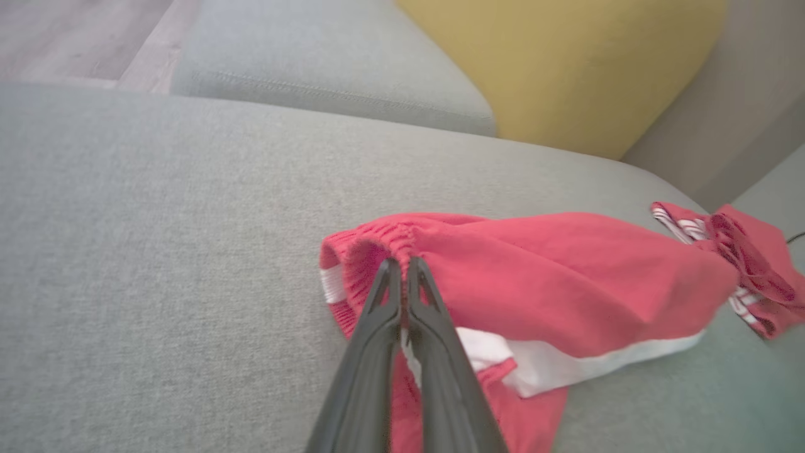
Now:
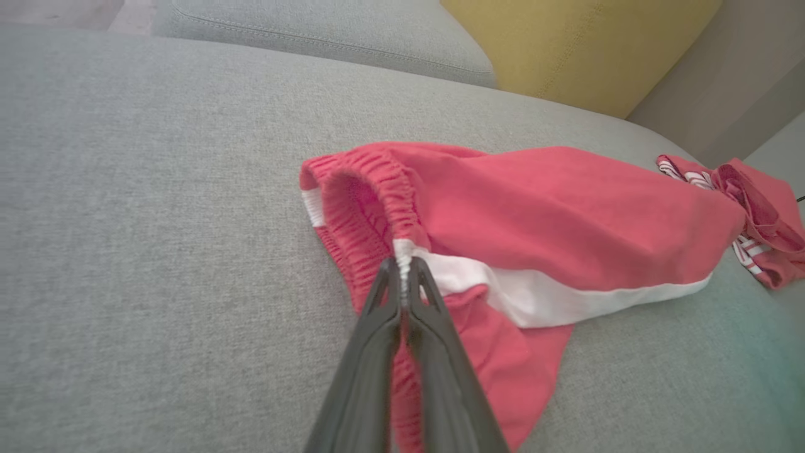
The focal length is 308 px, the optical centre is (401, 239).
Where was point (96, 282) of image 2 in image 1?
[129, 359]
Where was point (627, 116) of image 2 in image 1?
[623, 156]
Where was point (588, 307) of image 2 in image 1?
[581, 374]
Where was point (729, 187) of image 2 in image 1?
[721, 237]
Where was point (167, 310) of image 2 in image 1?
[193, 385]
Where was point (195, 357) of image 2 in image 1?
[217, 432]
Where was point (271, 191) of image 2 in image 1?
[286, 261]
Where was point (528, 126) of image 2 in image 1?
[525, 179]
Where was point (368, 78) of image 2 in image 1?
[375, 137]
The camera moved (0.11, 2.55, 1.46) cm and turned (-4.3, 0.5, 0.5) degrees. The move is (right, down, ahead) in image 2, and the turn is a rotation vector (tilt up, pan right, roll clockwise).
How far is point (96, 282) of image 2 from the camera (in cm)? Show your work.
Match in image 1: (129, 359)
Lens distortion: too large to triangulate
Depth by eye ≈ 11.2 cm
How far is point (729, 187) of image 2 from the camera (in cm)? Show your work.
Match in image 1: (721, 237)
Lens distortion: too large to triangulate
Depth by eye ≈ 31.2 cm
